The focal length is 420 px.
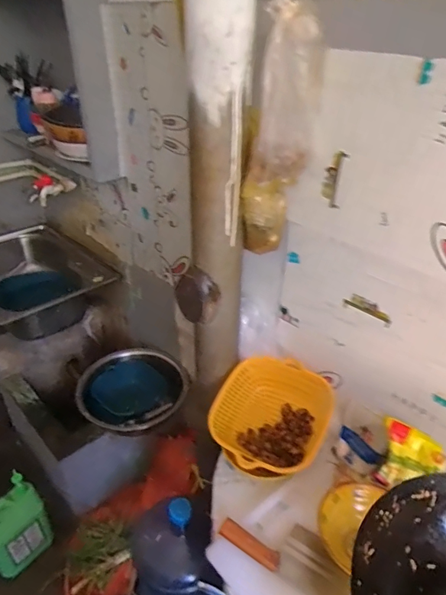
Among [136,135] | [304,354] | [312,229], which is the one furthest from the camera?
[136,135]

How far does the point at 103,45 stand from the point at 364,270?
92.1 cm

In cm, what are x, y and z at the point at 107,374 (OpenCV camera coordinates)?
(-40.4, 27.0, 147.0)

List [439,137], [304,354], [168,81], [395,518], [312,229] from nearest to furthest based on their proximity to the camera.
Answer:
[395,518] → [439,137] → [312,229] → [304,354] → [168,81]

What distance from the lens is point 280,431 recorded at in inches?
36.48

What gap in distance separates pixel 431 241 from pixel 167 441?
1179 millimetres

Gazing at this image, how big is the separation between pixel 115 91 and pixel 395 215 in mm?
860

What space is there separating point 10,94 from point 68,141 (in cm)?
67.2

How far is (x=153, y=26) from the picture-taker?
997 mm

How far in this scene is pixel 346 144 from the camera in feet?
2.339

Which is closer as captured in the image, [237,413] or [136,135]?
[237,413]

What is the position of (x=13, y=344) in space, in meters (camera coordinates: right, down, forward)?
(-0.777, 0.177, 1.571)

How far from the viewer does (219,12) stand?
597mm

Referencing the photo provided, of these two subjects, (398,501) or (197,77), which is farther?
(197,77)

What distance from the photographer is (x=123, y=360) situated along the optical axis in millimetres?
1489

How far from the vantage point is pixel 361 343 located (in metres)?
0.842

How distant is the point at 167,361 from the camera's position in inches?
59.87

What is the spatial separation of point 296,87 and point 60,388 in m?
1.591

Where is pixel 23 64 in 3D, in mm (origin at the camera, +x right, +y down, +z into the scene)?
(-797, -931, 1717)

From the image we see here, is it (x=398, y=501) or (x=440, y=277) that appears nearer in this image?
(x=398, y=501)

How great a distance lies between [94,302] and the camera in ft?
5.373

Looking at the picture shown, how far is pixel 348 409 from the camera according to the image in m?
0.929

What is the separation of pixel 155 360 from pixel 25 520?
64.4cm
